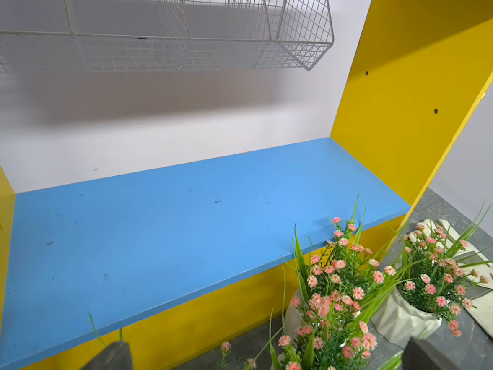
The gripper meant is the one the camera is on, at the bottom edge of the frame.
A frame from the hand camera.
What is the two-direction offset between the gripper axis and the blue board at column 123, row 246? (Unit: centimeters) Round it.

15 left, then 9 down

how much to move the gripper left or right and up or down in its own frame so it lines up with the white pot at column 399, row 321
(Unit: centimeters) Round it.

19 right, then 23 down

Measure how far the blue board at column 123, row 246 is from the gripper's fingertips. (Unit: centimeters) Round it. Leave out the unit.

26

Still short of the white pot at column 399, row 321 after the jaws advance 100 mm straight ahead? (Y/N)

Y

